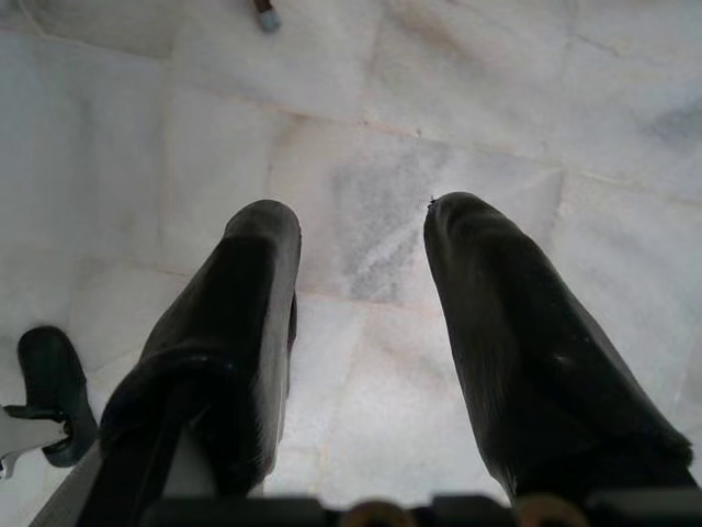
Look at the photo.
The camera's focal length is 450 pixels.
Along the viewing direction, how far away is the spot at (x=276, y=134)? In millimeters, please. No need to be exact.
About 641mm
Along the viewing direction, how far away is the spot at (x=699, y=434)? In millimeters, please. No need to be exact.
About 710mm
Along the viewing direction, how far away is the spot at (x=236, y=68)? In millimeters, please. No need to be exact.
About 634mm
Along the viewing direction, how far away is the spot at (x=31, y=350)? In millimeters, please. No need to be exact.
About 610mm
